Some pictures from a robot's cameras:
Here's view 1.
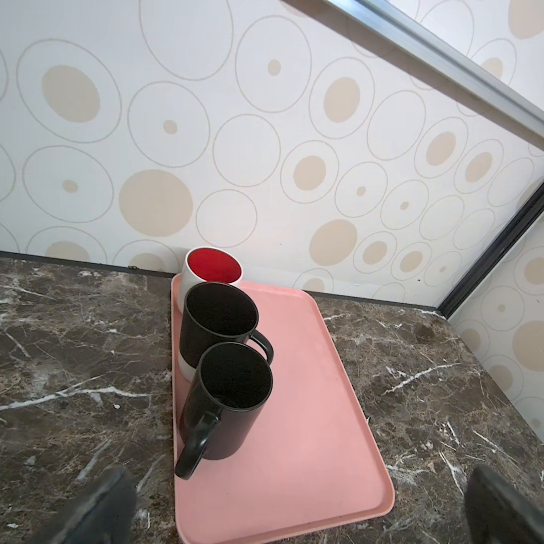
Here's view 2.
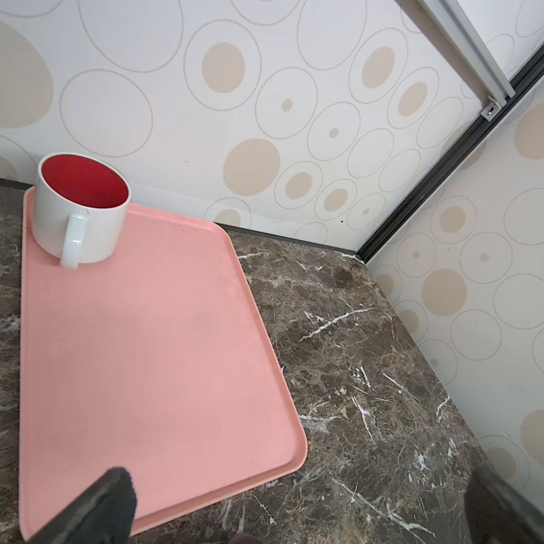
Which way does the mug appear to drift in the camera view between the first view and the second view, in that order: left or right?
left
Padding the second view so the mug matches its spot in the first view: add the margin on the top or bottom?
top
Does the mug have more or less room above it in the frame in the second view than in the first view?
less
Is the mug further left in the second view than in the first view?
yes
